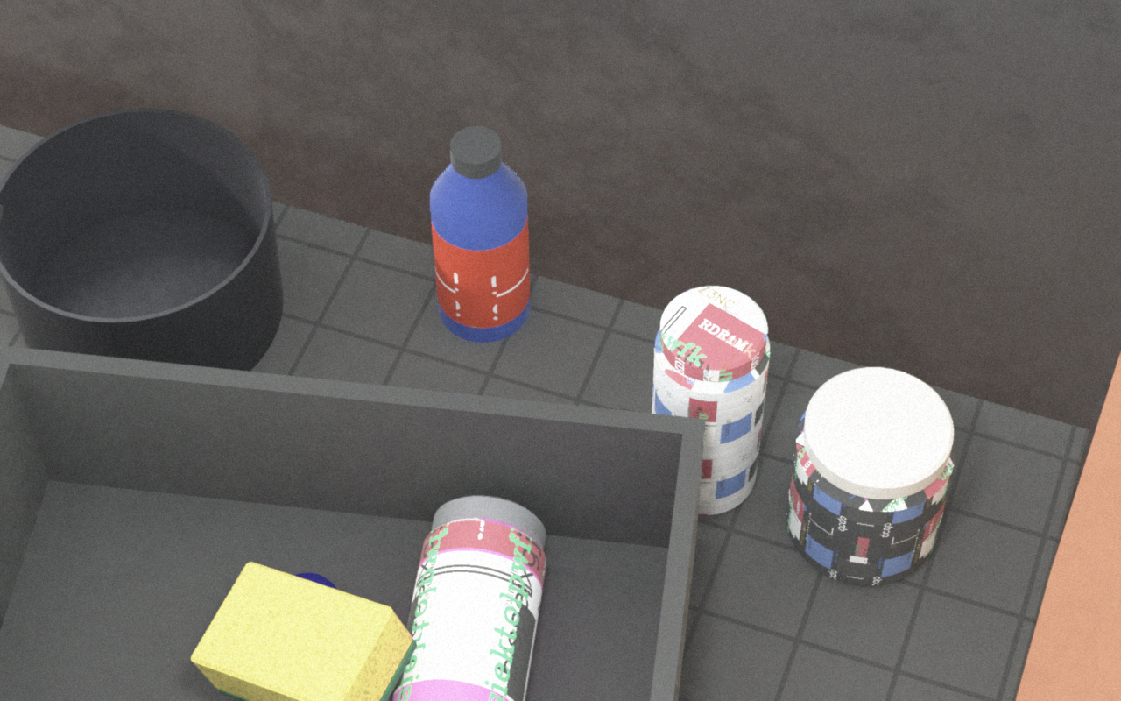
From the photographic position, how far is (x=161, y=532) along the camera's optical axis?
132.4 cm

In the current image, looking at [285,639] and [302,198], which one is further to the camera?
[302,198]

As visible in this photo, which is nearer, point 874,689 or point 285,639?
point 285,639

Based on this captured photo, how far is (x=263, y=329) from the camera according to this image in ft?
4.555

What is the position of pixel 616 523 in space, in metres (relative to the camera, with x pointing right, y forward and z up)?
(0.032, 1.301, -0.100)

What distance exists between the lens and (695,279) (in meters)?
1.690

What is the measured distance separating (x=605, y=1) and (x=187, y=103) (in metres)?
0.406

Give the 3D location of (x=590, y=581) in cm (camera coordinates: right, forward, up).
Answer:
(1.8, 130.1, -13.4)

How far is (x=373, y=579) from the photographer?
1.303m

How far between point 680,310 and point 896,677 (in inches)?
9.51

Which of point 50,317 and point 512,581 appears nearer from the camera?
point 512,581

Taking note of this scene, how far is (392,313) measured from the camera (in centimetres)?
142.5

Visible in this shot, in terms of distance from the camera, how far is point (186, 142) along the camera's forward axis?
4.655 feet

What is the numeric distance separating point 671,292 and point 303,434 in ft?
1.662

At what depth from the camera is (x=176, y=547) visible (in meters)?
1.317

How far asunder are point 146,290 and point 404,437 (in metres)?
0.262

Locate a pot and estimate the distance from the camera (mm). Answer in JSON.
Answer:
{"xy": [143, 242], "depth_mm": 1457}

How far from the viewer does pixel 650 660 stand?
49.99 inches
